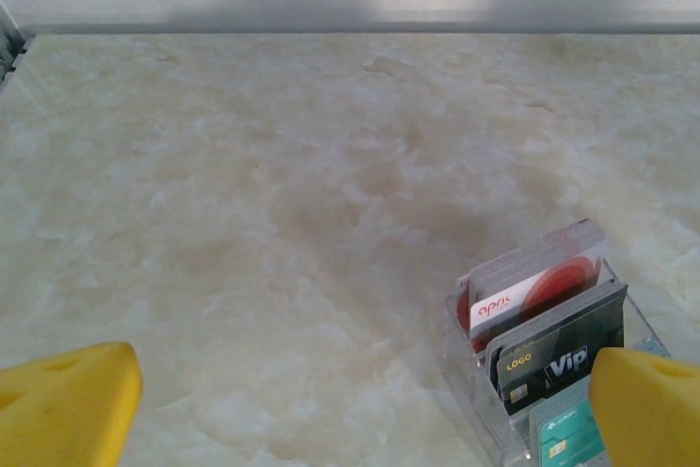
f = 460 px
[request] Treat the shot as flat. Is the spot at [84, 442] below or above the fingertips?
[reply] Below.
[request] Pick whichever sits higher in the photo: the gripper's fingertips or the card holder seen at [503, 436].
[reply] The gripper's fingertips.
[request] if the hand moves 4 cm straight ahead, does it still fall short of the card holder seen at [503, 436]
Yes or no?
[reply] Yes.
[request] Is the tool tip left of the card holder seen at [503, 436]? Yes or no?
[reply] Yes.
